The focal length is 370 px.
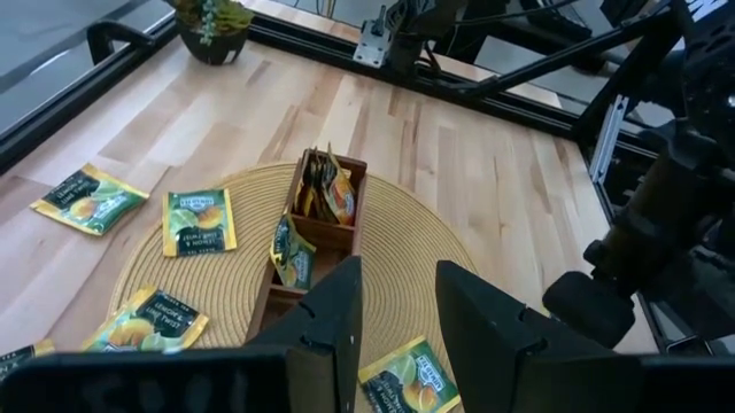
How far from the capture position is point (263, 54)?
2.034 ft

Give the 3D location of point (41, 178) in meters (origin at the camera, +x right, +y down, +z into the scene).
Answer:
(-0.328, -0.031, 0.367)

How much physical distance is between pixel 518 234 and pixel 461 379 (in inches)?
17.35

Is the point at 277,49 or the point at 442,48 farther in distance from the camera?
the point at 442,48

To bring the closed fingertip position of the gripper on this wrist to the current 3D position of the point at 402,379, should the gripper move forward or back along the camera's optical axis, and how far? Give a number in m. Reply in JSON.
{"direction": "forward", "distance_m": 0.215}

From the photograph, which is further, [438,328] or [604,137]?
[604,137]

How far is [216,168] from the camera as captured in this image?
1.427 ft

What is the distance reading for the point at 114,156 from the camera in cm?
40.7

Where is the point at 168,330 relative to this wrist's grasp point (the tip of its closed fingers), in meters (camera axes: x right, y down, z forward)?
(-0.175, 0.080, 0.191)

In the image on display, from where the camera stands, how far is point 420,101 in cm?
64.9

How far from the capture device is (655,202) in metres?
0.282

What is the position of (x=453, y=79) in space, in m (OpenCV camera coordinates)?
(0.154, -0.243, 0.693)

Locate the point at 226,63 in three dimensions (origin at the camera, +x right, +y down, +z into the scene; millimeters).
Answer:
(-224, -228, 575)

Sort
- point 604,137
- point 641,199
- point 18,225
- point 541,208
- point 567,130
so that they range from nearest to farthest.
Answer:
1. point 641,199
2. point 18,225
3. point 541,208
4. point 604,137
5. point 567,130

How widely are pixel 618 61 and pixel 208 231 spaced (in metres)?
0.667

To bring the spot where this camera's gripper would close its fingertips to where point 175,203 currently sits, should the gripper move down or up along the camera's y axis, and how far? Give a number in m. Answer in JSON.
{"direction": "up", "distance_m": 0.025}

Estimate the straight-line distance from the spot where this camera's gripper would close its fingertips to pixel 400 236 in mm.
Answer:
327

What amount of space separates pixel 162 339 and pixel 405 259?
0.799 ft

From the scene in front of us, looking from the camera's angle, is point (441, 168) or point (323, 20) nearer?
point (441, 168)

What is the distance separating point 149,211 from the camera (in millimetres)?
375

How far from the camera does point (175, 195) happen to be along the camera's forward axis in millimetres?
381

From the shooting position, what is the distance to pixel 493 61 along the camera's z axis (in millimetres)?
981

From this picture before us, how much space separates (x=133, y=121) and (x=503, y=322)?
51.0 cm

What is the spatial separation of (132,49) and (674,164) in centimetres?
63.3

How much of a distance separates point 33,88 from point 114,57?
1584 millimetres

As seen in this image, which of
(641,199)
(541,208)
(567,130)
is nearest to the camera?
(641,199)

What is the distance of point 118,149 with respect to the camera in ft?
1.362
